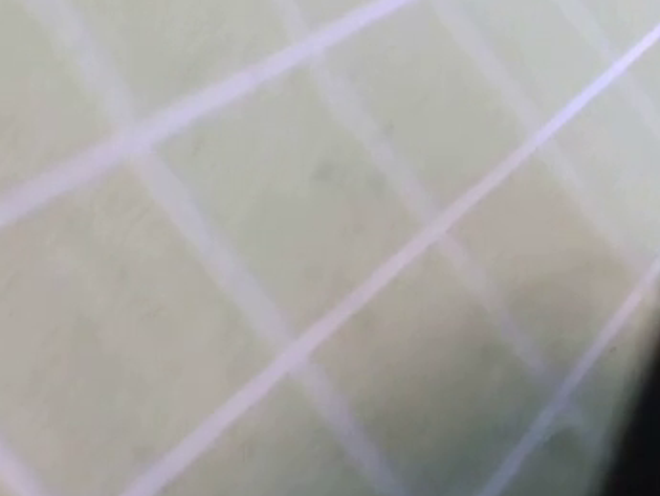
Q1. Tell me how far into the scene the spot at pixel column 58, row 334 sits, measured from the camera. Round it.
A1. 16cm

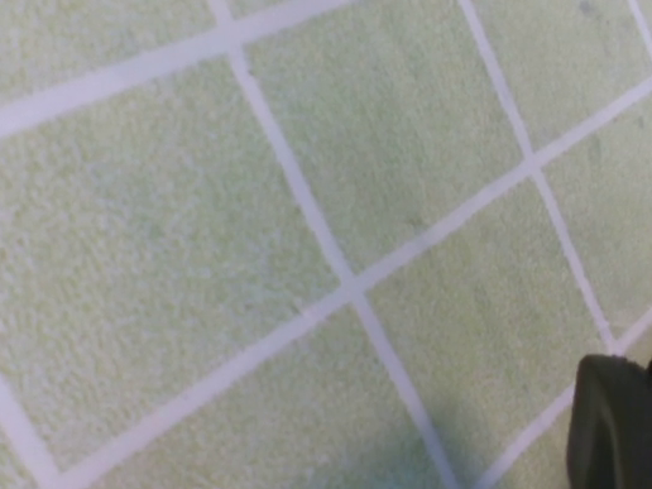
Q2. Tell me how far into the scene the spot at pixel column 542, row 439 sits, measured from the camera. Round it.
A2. 13cm

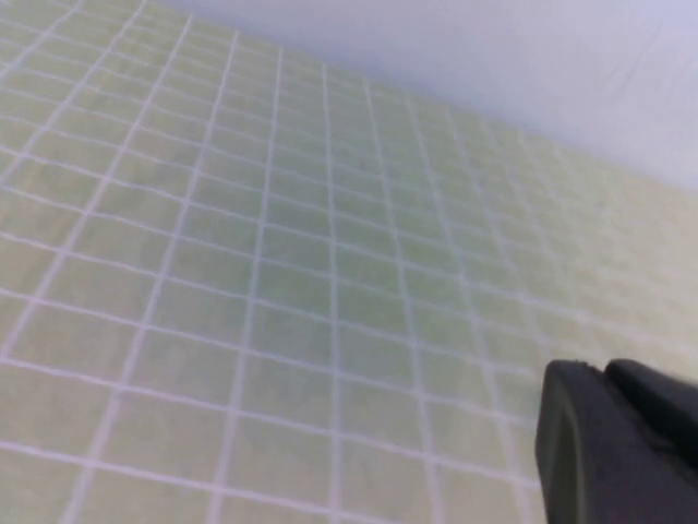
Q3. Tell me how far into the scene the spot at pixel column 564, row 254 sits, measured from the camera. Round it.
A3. 57cm

